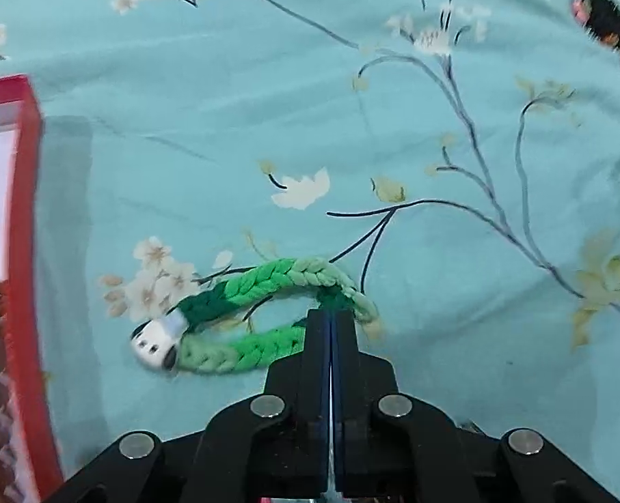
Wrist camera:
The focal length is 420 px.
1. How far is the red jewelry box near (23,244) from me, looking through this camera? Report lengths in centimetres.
About 13.0 cm
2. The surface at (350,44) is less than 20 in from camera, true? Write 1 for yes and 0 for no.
1
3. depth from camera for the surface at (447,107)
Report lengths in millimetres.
About 206 mm
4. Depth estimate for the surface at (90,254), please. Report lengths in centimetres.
About 15.2 cm
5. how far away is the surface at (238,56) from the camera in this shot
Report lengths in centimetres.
About 19.7 cm
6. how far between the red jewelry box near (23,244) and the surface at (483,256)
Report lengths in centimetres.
About 19.0 cm
